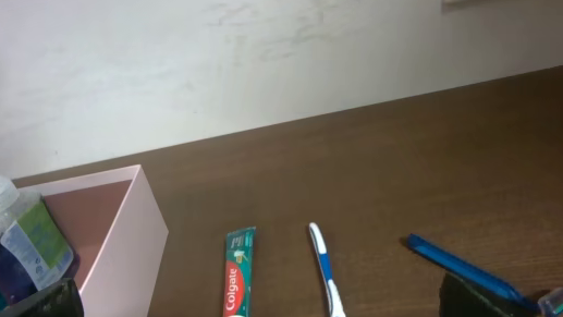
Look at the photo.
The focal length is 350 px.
Query: To place the bottle at (12,240) at the teal-and-red toothpaste tube at (240,239), which direction across the image would it travel, left or right?
Result: right
Query: For the gripper to line itself up with the slim blue-and-white toothbrush at (337,314), does it need to move left or right?
Result: right
Query: Moving the teal-and-red toothpaste tube at (240,239) toward the slim blue-and-white toothbrush at (337,314): up or down, as seen in the picture?
Result: down
Query: To be placed on the bottle at (12,240), does the slim blue-and-white toothbrush at (337,314) have to go down or up in the frame?
Result: up
